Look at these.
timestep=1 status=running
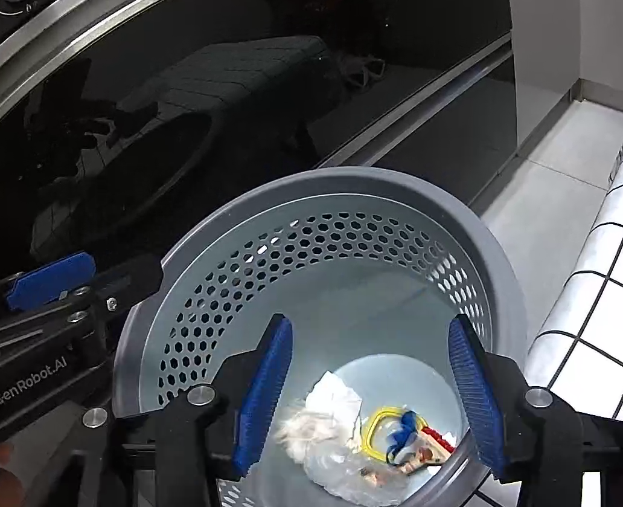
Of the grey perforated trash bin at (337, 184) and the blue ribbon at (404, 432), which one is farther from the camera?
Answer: The blue ribbon.
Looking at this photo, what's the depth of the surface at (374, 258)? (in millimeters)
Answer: 321 mm.
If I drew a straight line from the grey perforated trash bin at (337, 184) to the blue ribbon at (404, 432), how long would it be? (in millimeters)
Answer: 257 mm.
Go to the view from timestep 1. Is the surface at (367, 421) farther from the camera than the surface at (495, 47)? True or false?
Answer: False.
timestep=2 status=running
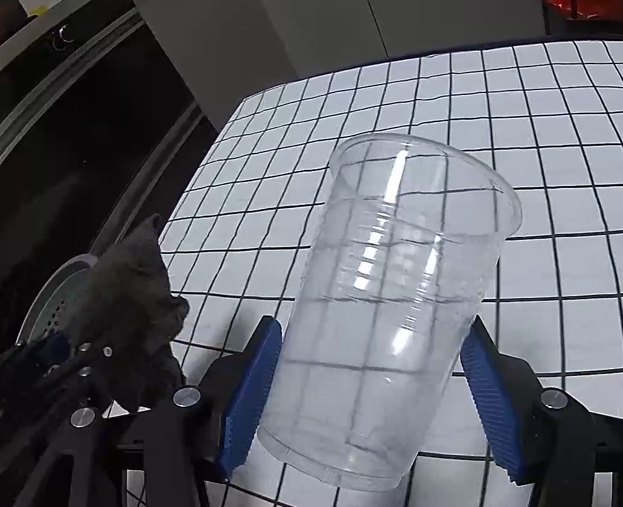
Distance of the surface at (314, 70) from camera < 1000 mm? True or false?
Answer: False.
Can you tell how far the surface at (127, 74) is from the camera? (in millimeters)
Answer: 668 mm.
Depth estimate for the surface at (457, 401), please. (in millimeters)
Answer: 181 mm.
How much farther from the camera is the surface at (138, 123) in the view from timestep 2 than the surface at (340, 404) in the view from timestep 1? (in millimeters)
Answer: 296 mm.
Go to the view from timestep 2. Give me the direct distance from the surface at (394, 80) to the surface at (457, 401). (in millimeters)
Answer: 361 mm.
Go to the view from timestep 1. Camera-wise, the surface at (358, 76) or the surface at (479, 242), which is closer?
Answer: The surface at (479, 242).
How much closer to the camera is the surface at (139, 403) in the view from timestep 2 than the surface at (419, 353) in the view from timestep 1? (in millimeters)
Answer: 226 mm.
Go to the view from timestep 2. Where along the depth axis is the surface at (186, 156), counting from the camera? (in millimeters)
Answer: 845 mm.
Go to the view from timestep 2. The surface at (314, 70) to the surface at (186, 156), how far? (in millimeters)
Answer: 661 mm.
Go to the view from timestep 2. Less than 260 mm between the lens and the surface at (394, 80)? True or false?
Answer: False.
